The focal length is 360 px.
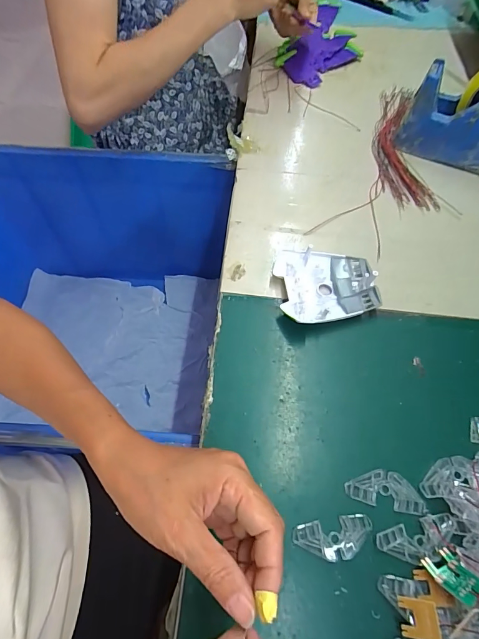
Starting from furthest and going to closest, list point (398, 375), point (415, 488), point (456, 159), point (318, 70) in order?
point (318, 70) → point (456, 159) → point (398, 375) → point (415, 488)

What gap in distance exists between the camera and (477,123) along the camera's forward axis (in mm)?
483

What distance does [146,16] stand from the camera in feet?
1.764

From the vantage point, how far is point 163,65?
1.548 ft

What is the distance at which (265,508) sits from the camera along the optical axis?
0.674 ft

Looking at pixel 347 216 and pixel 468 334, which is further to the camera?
pixel 347 216

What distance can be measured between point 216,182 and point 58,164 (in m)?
0.276

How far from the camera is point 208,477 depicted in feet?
0.686

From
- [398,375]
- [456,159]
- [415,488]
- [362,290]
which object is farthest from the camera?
[456,159]

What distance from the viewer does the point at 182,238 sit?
778 mm

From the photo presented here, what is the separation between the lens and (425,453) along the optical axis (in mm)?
328

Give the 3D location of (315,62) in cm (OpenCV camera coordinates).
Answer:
(13.0, -44.1, 63.8)

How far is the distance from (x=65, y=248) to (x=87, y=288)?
111 millimetres

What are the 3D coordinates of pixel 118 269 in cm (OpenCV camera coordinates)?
(-29.4, -11.8, 86.2)

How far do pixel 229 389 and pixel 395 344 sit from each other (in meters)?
0.185

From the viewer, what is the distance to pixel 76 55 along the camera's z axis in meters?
0.450

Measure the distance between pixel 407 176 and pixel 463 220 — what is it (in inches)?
3.90

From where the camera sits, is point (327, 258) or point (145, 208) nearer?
point (327, 258)

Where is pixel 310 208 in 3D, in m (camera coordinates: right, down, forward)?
(0.094, -0.146, 0.482)

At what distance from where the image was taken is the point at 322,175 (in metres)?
0.514

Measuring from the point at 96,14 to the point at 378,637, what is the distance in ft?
2.303

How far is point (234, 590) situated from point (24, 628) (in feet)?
0.747

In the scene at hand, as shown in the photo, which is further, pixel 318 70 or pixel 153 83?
pixel 318 70
